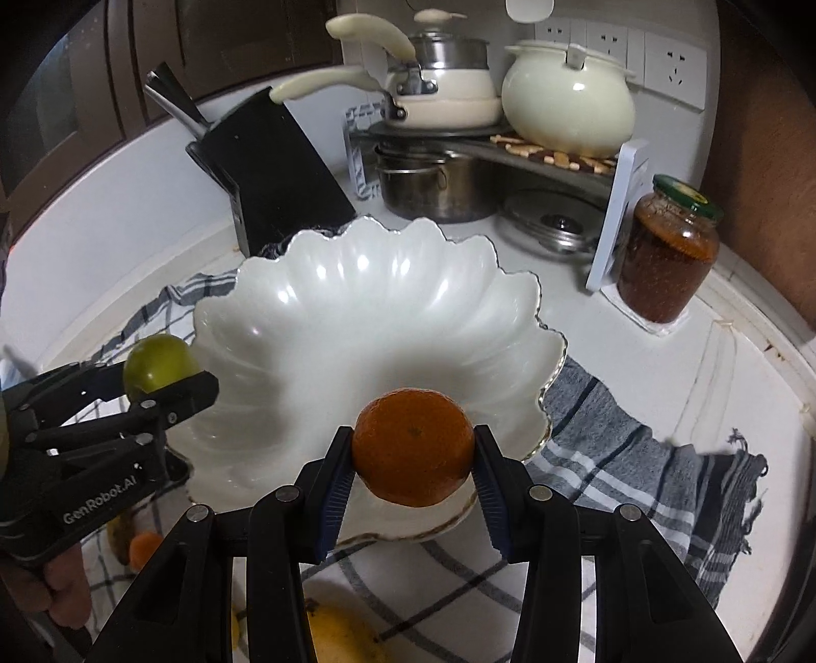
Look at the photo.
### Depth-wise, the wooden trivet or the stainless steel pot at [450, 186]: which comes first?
wooden trivet

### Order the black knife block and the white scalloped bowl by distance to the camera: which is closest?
white scalloped bowl

